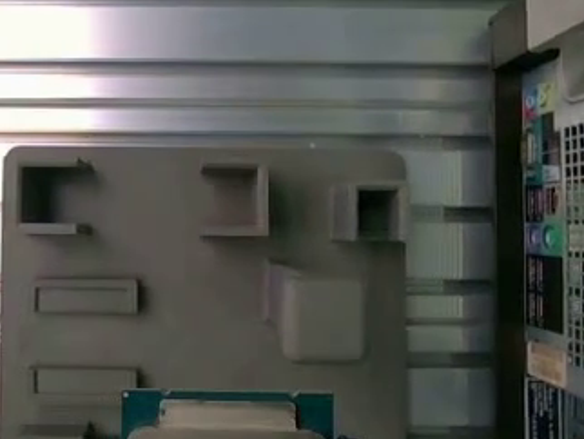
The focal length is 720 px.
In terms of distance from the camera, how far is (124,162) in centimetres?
38.2

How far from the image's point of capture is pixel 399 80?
1.346 ft

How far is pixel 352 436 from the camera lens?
0.397m

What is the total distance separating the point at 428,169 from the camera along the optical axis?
41.1 cm

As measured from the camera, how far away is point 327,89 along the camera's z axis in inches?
15.93

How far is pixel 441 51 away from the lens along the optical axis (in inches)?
16.27

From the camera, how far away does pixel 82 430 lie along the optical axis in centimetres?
36.3

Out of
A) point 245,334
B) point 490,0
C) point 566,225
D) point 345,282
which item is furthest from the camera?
point 490,0

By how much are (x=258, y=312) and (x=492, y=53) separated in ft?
0.608

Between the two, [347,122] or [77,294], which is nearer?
[77,294]

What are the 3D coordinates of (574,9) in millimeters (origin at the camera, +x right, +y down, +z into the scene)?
(117, -89, 319)

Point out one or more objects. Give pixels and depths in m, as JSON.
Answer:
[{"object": "grey holder block", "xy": [202, 274], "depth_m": 0.386}]

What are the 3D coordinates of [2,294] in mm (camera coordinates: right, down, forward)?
(-155, 41, 371)

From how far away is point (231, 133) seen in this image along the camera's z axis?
39.7cm

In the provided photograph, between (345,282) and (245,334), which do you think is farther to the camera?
(245,334)

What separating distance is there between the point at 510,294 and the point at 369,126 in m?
0.115

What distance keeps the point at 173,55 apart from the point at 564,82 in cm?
19.7

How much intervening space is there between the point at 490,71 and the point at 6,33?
26.6cm
